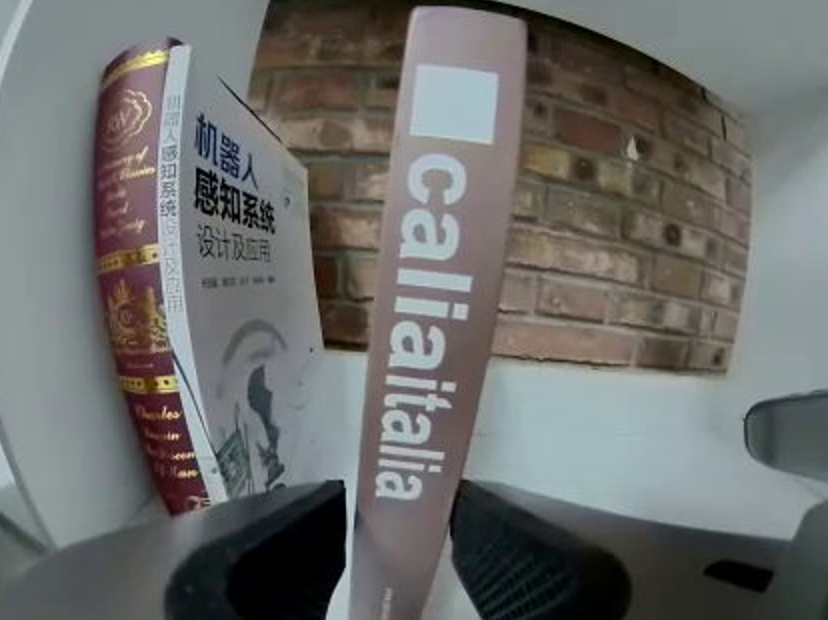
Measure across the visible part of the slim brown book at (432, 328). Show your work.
Physical size ≈ 3.0 cm
Edge pixels: (374, 321), (493, 336)
Size in pixels = √((493 - 374)² + (336 - 321)²) = 120 px
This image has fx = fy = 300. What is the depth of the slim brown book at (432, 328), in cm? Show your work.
Distance from the camera = focal length × physical size / size in pixels = 300 × 3.0 / 120 = 7.5 cm
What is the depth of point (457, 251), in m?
0.071
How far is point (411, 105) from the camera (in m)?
0.065
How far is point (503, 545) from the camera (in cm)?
6.4
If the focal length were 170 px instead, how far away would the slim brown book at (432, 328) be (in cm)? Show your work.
Distance from the camera = focal length × physical size / size in pixels = 170 × 3.0 / 120 = 4.2 cm
